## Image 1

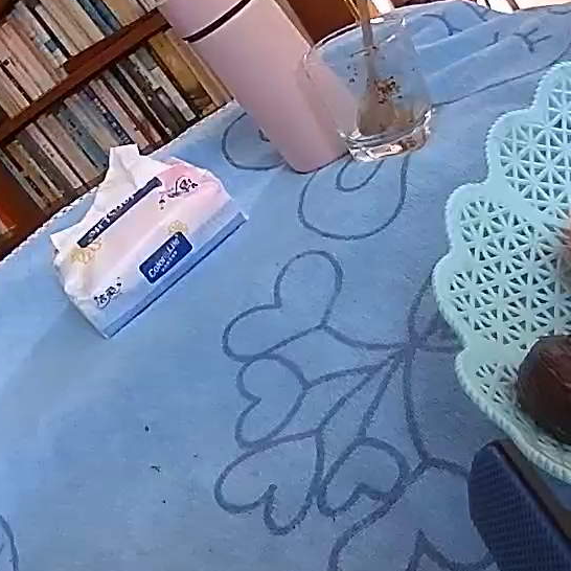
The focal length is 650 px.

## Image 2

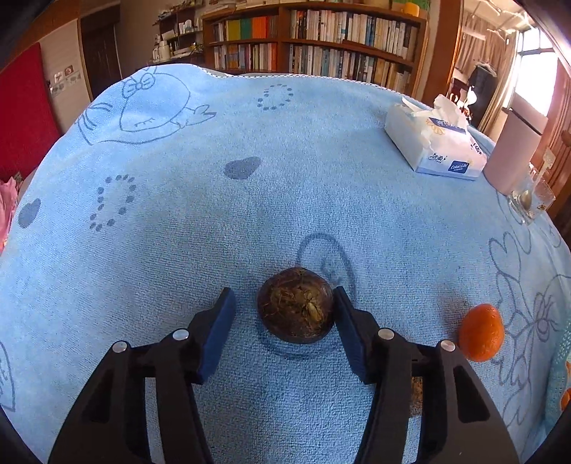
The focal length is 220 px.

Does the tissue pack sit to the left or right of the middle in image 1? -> left
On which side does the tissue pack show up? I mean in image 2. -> right
